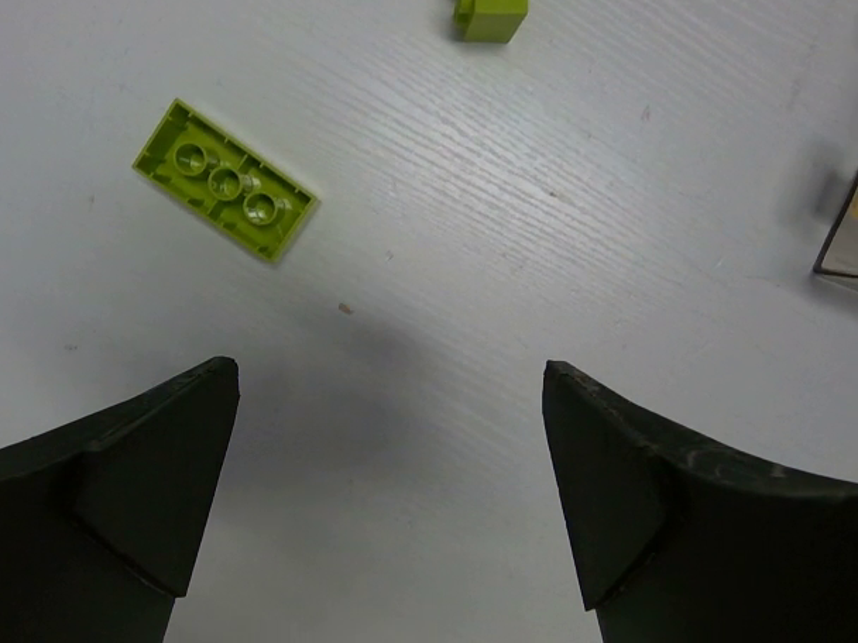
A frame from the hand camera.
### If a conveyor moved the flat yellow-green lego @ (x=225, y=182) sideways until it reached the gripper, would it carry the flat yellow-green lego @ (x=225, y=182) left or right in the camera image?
right

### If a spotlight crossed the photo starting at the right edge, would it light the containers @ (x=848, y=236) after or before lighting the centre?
before

